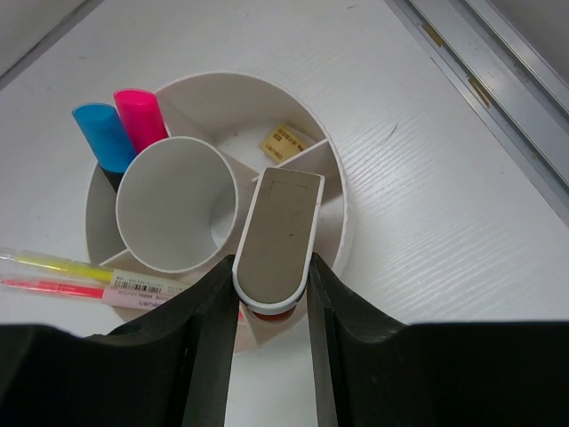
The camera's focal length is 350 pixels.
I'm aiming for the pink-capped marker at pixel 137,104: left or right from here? Left.
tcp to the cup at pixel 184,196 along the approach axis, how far 5.6 centimetres.
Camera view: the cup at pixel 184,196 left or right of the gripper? Left.
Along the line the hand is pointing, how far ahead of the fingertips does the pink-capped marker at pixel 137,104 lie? 7.2 centimetres.
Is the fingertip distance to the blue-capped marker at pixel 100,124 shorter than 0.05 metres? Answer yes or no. No.
